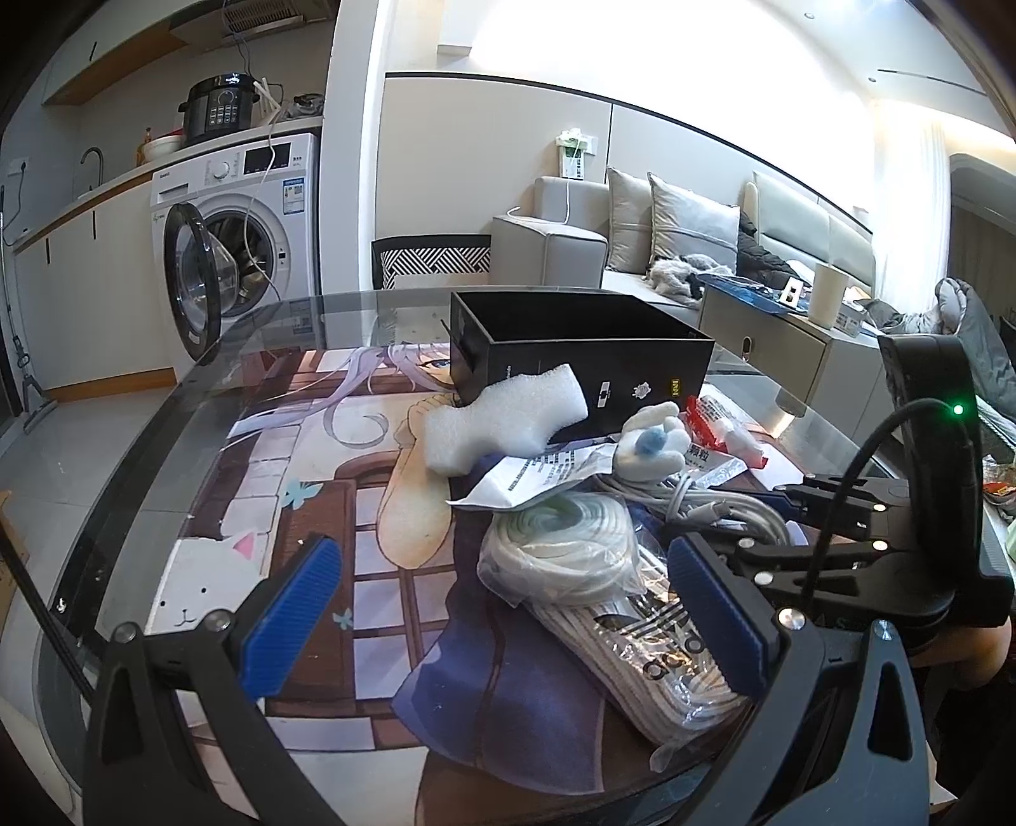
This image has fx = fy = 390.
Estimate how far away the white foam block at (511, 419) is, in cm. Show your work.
Real span ≈ 9.3 cm
Edge pixels: (423, 442), (585, 401)
Apparent span = √((585 - 423)² + (442 - 401)²) = 167 px
Depth = focal length · real span / apparent span = 390 · 9.3 / 167 = 21.7 cm
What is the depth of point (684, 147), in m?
1.469
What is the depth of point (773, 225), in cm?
161.2
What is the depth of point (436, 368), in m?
0.348
